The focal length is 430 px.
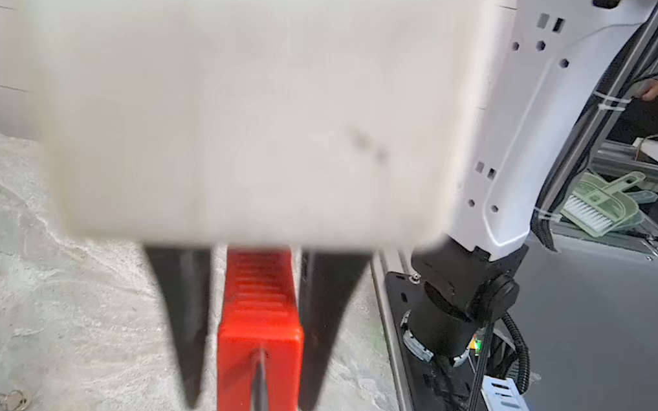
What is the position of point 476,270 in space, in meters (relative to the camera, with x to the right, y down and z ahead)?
(0.124, 0.054, 0.415)

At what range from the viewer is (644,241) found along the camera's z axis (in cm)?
89.2

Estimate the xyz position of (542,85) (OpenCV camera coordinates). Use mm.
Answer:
(135, -74, 316)

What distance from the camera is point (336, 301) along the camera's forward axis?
0.372ft

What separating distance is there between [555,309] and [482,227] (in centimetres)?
32.1

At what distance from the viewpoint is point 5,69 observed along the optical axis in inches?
24.85

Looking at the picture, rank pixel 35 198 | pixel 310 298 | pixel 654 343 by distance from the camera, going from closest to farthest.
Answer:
pixel 310 298 → pixel 35 198 → pixel 654 343

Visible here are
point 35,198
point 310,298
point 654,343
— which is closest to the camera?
point 310,298

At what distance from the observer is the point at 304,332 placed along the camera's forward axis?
116 millimetres

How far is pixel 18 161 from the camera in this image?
1.864 feet

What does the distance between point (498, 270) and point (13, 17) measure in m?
0.740

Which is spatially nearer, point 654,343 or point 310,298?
point 310,298

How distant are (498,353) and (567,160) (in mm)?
254

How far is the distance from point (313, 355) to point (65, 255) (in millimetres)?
449

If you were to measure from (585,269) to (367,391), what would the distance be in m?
0.461

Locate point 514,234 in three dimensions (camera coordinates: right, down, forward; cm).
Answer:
(14.8, 2.2, 39.7)

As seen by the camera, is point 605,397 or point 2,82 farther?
point 2,82

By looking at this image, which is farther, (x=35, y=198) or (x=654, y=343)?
(x=654, y=343)

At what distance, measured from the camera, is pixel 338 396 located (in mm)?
428

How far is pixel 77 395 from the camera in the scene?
1.114ft

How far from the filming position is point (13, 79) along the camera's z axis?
2.097 ft

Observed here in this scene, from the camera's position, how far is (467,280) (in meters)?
0.423

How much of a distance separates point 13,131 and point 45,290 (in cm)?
43.4
